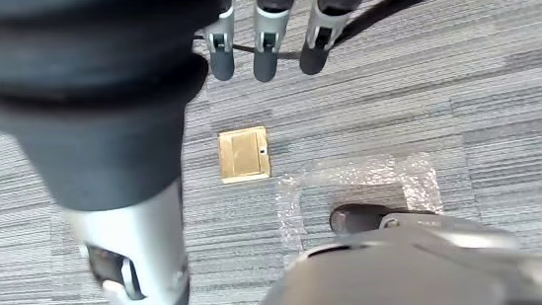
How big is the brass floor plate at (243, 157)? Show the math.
Physical size ≈ 11.4 cm
Edge pixels: (241, 129), (246, 180)
Size in the image = √((246 − 241)² + (180 − 129)²) = 51 px
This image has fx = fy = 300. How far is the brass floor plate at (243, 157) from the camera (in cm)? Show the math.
Depth = focal length × physical size ÷ size in the image = 300 × 11.4 ÷ 51 = 67.1 cm
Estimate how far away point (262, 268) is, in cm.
61.6
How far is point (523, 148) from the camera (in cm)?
51.8
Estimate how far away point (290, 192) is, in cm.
62.7
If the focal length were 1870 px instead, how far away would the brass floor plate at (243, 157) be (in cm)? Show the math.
Depth = focal length × physical size ÷ size in the image = 1870 × 11.4 ÷ 51 = 418.0 cm
